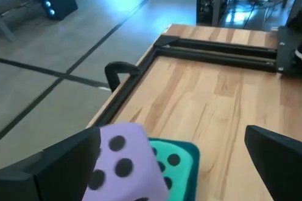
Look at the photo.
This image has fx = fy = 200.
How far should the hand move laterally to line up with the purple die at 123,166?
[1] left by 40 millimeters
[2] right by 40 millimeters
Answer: [1] left by 40 millimeters
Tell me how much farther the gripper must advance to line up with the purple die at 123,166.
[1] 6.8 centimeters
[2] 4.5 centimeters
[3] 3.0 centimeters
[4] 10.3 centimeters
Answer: [2] 4.5 centimeters
